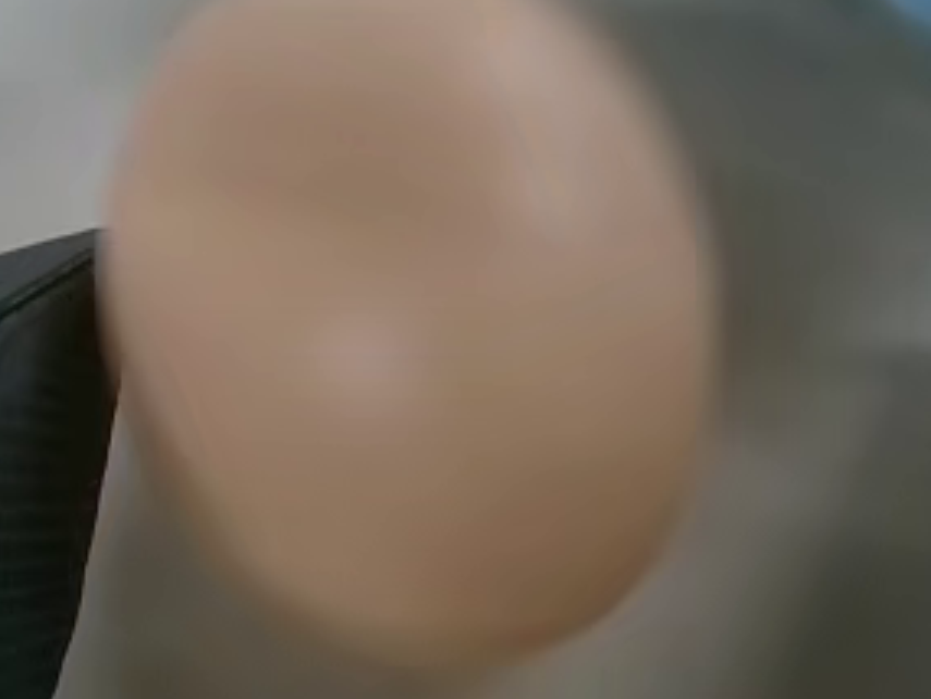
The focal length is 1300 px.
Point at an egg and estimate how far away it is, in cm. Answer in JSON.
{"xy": [409, 285], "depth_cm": 7.5}
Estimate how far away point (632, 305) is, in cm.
7.7
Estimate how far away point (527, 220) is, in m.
0.076
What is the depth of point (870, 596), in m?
0.091
